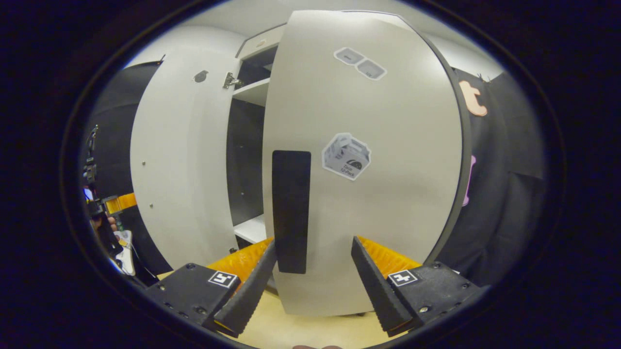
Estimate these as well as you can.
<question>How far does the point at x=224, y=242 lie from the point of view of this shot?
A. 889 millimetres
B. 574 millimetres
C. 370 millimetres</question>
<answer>C. 370 millimetres</answer>
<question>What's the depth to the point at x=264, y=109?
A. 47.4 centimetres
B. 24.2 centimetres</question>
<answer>A. 47.4 centimetres</answer>
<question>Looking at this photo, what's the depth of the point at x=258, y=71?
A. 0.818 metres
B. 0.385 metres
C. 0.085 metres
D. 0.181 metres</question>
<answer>B. 0.385 metres</answer>
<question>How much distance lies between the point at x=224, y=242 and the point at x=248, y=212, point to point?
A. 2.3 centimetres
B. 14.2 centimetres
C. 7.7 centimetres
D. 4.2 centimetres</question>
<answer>B. 14.2 centimetres</answer>
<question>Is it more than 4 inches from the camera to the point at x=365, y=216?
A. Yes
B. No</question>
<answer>A. Yes</answer>
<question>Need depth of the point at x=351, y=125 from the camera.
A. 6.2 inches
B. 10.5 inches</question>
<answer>A. 6.2 inches</answer>
